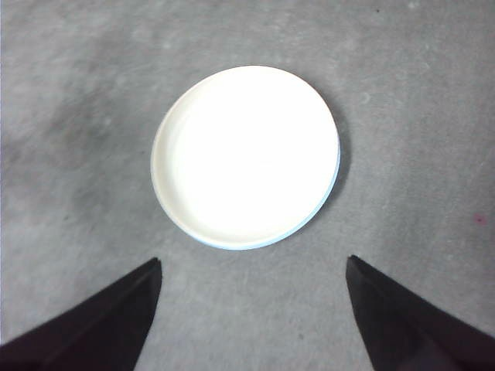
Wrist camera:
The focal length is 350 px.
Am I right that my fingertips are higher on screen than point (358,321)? yes
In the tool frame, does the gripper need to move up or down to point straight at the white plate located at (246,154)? down
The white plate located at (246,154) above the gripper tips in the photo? yes
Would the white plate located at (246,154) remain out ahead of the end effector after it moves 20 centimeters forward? yes
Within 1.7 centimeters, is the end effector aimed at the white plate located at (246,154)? no
